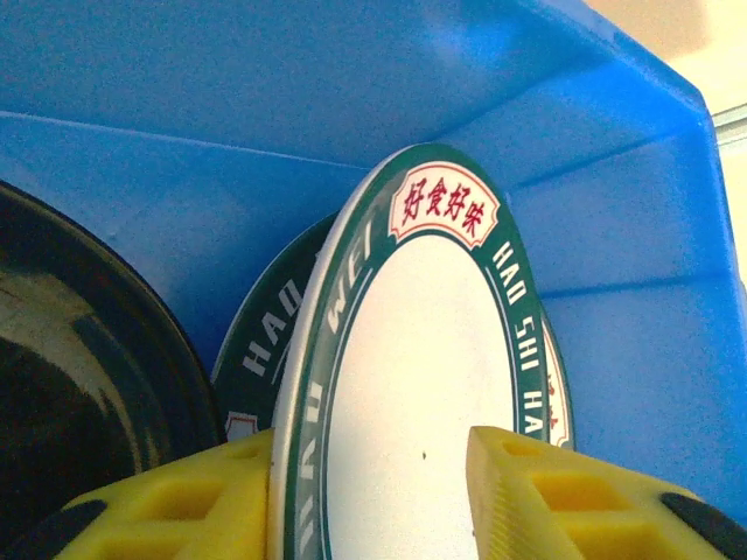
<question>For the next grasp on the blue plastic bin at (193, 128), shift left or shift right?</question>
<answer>It's left for the blue plastic bin at (193, 128).</answer>
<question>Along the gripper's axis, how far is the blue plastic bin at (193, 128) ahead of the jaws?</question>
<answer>Looks like 0.068 m.</answer>
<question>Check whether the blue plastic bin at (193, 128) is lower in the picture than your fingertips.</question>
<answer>No.</answer>
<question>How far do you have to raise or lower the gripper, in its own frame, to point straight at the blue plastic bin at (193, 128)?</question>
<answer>It's 0.054 m up.</answer>
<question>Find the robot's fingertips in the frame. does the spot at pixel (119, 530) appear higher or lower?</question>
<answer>The spot at pixel (119, 530) is lower in the frame.</answer>
